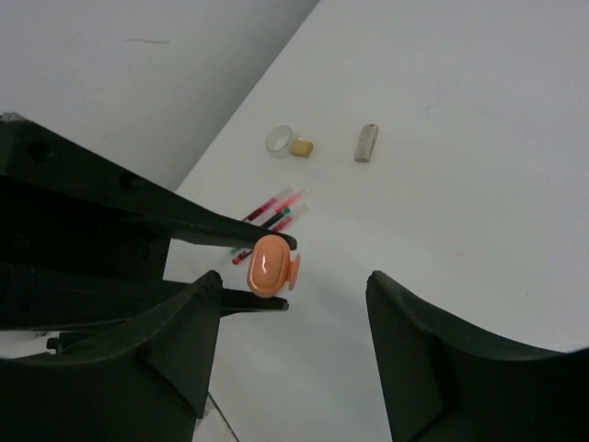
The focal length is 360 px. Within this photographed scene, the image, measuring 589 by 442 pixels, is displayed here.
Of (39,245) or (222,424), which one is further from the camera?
(222,424)

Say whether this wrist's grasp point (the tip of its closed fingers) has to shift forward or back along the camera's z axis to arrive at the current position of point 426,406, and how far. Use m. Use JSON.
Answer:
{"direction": "back", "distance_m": 0.066}

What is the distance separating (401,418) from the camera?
0.335ft

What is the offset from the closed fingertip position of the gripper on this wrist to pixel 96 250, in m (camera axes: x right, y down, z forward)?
(-0.088, -0.011, 0.012)

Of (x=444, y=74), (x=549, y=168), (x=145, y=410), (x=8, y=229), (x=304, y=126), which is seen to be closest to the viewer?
(x=145, y=410)

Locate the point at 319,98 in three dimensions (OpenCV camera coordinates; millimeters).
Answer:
(34, -203, 586)

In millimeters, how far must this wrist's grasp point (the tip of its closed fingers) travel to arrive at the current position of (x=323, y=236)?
333

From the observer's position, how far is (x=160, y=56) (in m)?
0.65

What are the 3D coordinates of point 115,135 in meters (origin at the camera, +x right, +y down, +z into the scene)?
(-0.340, -0.162, 0.665)

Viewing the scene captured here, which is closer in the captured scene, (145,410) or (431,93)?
(145,410)

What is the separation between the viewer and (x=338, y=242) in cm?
46.5

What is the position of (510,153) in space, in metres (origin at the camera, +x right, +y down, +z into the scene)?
(0.234, -0.078, 0.397)

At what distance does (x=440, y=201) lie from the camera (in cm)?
41.7

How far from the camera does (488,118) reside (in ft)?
1.40

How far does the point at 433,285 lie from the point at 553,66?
28.8 cm

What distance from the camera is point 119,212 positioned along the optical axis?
159 mm

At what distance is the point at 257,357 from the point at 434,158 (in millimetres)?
333

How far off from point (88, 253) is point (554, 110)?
1.506 feet

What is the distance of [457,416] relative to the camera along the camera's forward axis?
0.220 ft

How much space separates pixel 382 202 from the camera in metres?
0.46

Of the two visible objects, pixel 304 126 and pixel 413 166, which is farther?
pixel 304 126

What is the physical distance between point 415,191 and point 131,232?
0.34 m

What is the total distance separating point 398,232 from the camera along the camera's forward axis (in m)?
0.43

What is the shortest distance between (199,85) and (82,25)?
0.21 meters

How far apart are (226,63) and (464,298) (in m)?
0.63

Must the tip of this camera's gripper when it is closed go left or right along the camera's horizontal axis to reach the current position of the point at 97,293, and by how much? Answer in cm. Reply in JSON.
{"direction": "left", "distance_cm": 7.6}

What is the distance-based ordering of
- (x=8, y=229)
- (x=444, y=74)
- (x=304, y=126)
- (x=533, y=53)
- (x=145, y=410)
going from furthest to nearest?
(x=304, y=126), (x=444, y=74), (x=533, y=53), (x=8, y=229), (x=145, y=410)
